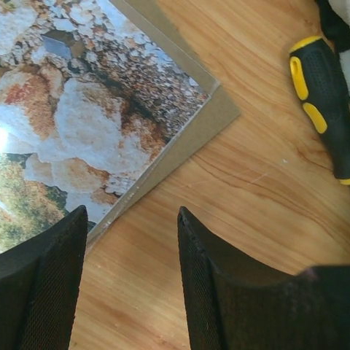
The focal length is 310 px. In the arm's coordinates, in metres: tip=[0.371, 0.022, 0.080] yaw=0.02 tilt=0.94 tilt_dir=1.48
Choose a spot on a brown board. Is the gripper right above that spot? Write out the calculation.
Brown board: pixel (203, 120)
Spot straight below the gripper: (122, 208)
Offset right in the image ~ 0.055 m
Offset up in the image ~ 0.060 m
Image right, in the arm's axes = (cos(yaw), sin(yaw)) = (cos(0.02), sin(0.02)) = (1.000, 0.020)
Image up, in the arm's axes = (-sin(yaw), cos(yaw)) = (-0.020, 1.000)
Move = offset right * image right + offset up * image up = 0.055 * (1.000, 0.020) + 0.060 * (-0.020, 1.000) = (0.054, 0.061) m
Goal = tip + move = (0.371, 0.022) + (0.054, 0.061) = (0.425, 0.083) m
Distance to move = sqrt(0.054**2 + 0.061**2) = 0.081 m
Lined up (within 0.02 m)? 0.081 >= 0.02, so no
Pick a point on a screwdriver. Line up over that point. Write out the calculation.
Screwdriver: pixel (327, 102)
Spot straight below the gripper: (122, 208)
Offset right in the image ~ 0.133 m
Offset up in the image ~ 0.070 m
Image right, in the arm's axes = (cos(yaw), sin(yaw)) = (cos(0.02), sin(0.02)) = (1.000, 0.020)
Image up, in the arm's axes = (-sin(yaw), cos(yaw)) = (-0.020, 1.000)
Move = offset right * image right + offset up * image up = 0.133 * (1.000, 0.020) + 0.070 * (-0.020, 1.000) = (0.132, 0.073) m
Goal = tip + move = (0.371, 0.022) + (0.132, 0.073) = (0.503, 0.095) m
Distance to move = sqrt(0.132**2 + 0.073**2) = 0.151 m
Lined up before moving (within 0.02 m)? 0.151 >= 0.02, so no
